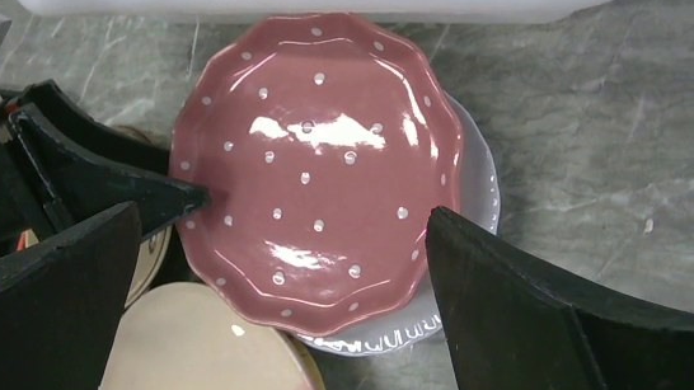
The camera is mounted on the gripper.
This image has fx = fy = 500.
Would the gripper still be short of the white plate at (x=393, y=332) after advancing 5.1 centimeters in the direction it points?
No
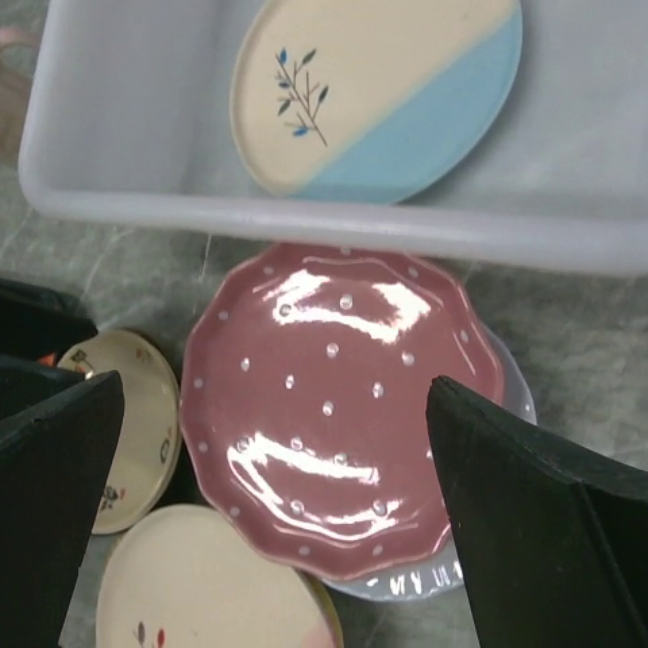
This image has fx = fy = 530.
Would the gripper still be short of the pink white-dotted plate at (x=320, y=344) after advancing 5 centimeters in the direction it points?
Yes
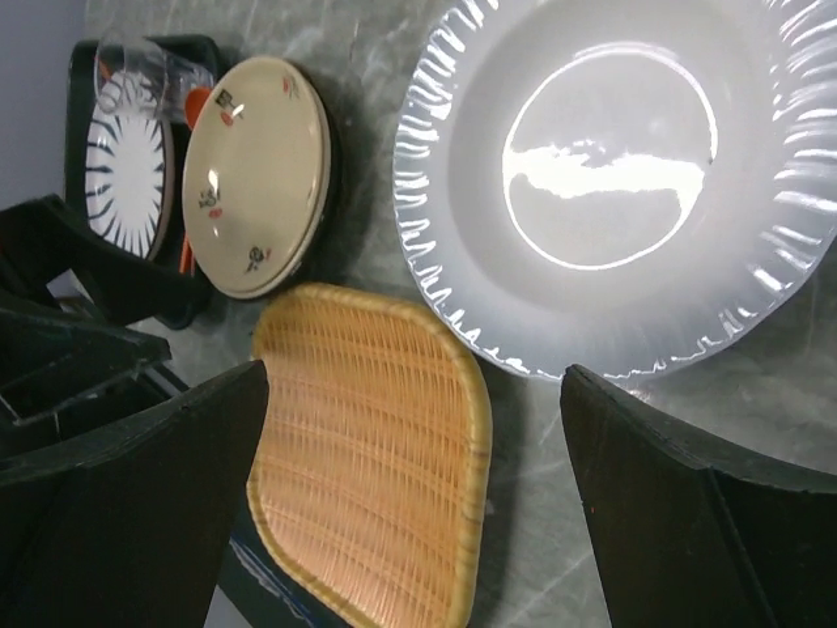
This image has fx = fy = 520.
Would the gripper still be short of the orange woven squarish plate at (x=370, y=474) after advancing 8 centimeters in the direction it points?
No
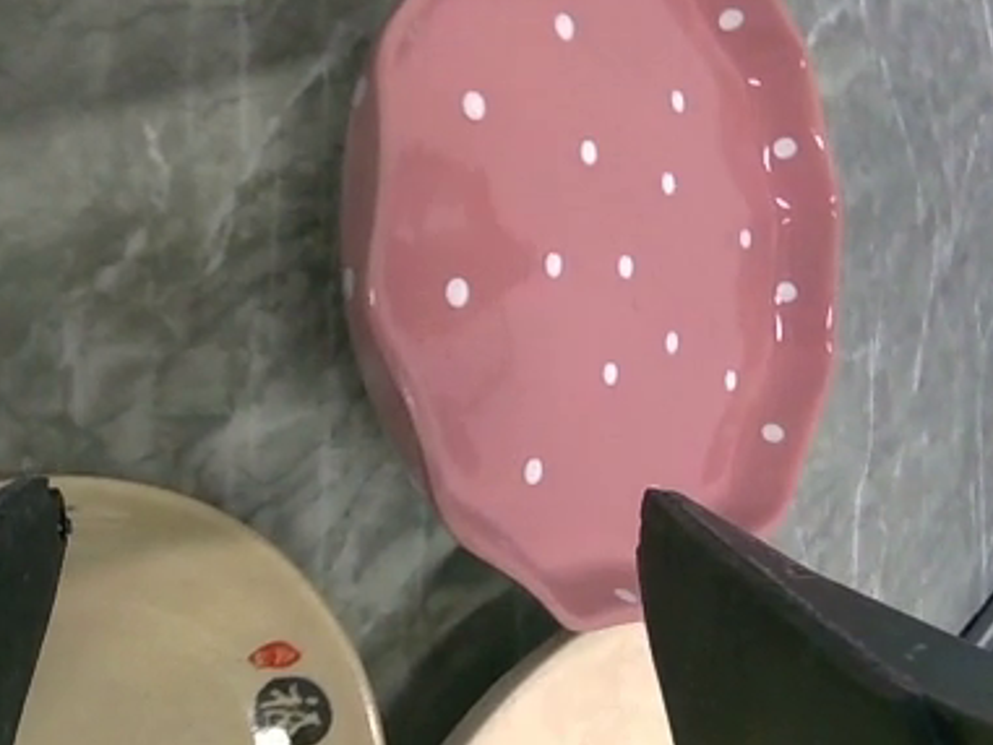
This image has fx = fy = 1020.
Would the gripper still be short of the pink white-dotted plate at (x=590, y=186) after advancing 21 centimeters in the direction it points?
No
